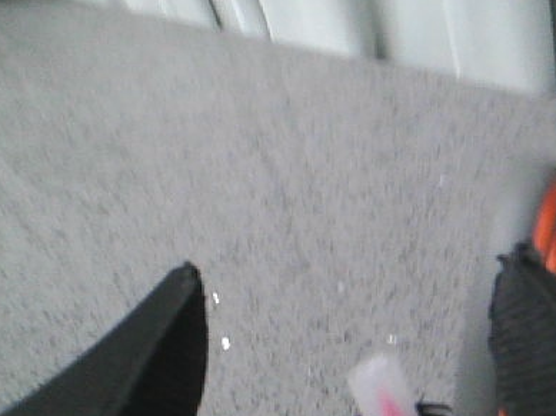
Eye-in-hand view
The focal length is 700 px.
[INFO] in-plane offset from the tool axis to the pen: 0.01m right / 0.08m down
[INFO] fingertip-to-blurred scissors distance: 0.07m
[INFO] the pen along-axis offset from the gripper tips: 0.06m
